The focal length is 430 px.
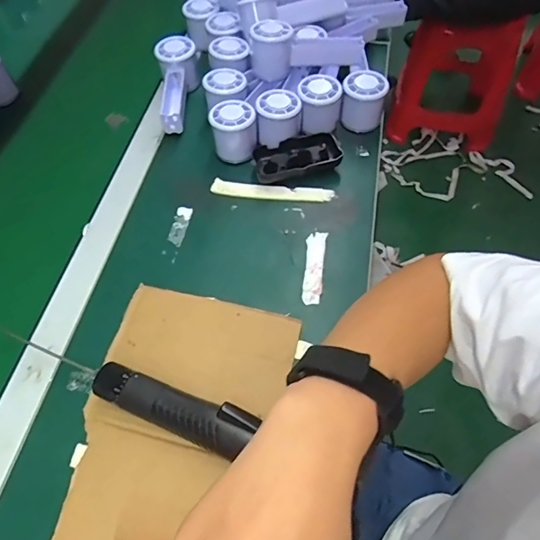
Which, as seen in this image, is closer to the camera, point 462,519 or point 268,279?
point 462,519

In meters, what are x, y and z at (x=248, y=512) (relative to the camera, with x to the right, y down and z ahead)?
(-0.011, 0.118, 0.211)

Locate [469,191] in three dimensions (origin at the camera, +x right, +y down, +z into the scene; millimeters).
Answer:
(692, -271, 1493)

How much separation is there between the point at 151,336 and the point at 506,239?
4.542 ft

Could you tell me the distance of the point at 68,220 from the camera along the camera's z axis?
0.594m

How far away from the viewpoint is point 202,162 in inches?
22.09

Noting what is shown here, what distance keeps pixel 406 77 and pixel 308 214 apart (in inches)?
46.99

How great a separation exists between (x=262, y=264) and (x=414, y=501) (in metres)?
0.331

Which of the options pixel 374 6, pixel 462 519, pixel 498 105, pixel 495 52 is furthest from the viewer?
pixel 498 105

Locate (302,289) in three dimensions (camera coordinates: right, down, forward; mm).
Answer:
(35, 21, 464)

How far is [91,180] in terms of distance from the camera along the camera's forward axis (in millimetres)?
613

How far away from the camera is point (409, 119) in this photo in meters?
1.581

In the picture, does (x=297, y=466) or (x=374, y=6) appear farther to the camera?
(x=374, y=6)

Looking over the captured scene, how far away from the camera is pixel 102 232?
512 millimetres

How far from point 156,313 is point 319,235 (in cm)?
20.1

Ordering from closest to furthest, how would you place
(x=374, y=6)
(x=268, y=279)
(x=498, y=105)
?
(x=268, y=279)
(x=374, y=6)
(x=498, y=105)

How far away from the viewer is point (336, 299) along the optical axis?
461 millimetres

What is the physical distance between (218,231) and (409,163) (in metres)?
1.188

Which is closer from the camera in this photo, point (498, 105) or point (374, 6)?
point (374, 6)

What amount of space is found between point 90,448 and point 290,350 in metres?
0.203

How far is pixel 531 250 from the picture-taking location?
4.830 ft

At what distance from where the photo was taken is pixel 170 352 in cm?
42.8

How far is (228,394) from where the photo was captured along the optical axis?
0.400 meters
